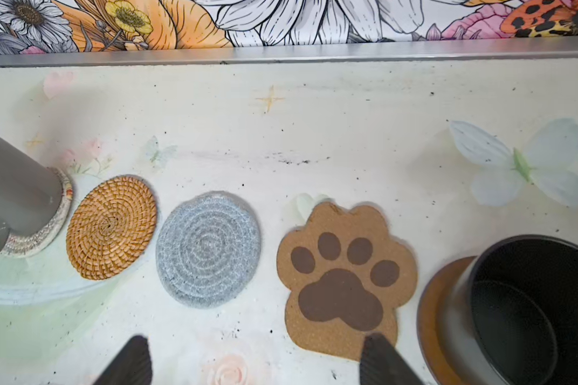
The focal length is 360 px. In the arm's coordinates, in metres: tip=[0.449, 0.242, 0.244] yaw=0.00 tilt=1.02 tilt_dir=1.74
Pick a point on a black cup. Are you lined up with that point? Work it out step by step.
Black cup: pixel (559, 320)
Going straight down, the gripper lands at: (327, 368)
Error right in the picture ≈ 0.162 m
Error up in the picture ≈ 0.025 m
Picture right, in the arm's axes = (cos(yaw), sin(yaw)) = (cos(0.00), sin(0.00)) = (1.000, 0.000)
Picture up, in the arm's axes = (-sin(yaw), cos(yaw)) = (0.000, 1.000)
Move = error right * picture right + error up * picture up = 0.162 * (1.000, 0.000) + 0.025 * (0.000, 1.000) = (0.162, 0.025) m
New position = tip + move = (0.449, 0.242) + (0.162, 0.025) = (0.611, 0.267) m
Length of the move = sqrt(0.162^2 + 0.025^2) = 0.164 m
Lined up (within 0.02 m)? 0.164 >= 0.02, so no
